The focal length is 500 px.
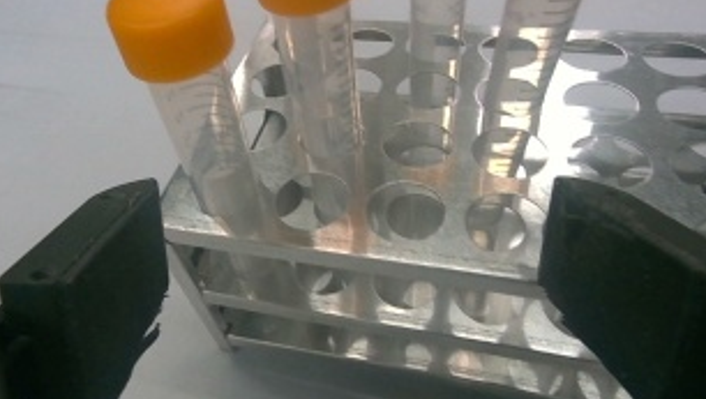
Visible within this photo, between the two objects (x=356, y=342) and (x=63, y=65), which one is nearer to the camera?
(x=356, y=342)

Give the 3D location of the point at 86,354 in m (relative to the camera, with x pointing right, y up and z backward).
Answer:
(-0.037, -0.021, -0.066)

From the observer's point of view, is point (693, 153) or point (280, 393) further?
point (280, 393)

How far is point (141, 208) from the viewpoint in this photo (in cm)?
8.5

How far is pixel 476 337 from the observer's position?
13.3cm

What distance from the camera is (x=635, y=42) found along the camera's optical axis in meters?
0.16

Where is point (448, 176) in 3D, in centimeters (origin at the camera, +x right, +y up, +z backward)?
(2.3, 0.6, -12.7)

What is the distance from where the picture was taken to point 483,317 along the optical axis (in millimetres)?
135

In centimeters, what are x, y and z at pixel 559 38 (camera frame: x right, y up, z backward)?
(5.0, 3.9, -12.6)

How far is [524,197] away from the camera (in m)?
0.12

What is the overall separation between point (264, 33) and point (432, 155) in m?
0.09

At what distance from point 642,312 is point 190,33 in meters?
0.09

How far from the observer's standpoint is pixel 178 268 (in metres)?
0.14

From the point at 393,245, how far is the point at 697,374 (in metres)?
0.06

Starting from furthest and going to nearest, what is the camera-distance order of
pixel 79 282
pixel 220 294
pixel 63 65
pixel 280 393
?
pixel 63 65 → pixel 280 393 → pixel 220 294 → pixel 79 282

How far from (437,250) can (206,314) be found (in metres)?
0.08

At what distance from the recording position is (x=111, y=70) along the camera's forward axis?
304 millimetres

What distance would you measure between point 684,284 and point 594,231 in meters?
0.02

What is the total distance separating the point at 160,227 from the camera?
0.302 feet

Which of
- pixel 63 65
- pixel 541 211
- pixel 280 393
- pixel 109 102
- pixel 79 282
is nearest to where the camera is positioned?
pixel 79 282

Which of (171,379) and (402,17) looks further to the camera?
(402,17)

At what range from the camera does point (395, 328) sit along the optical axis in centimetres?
13.6
